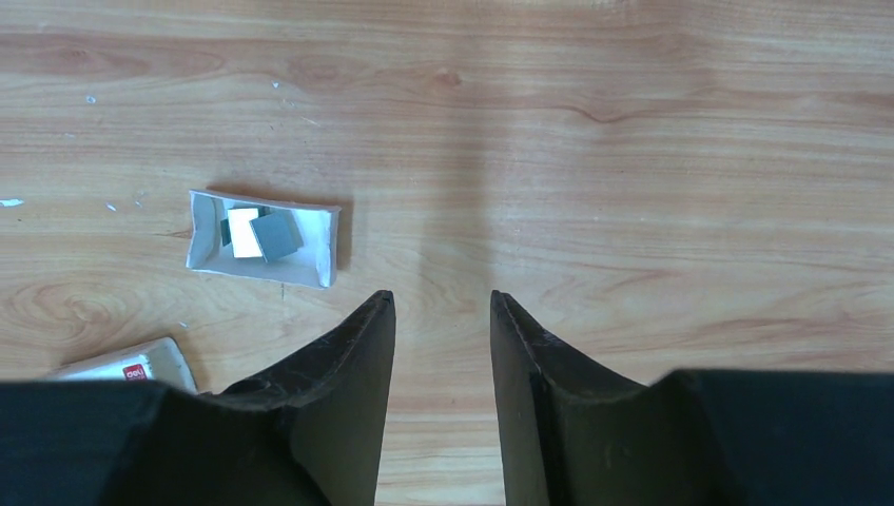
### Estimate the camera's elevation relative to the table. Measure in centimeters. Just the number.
17.7

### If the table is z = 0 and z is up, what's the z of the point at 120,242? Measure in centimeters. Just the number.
0.0

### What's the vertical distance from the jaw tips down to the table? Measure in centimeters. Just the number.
3.7

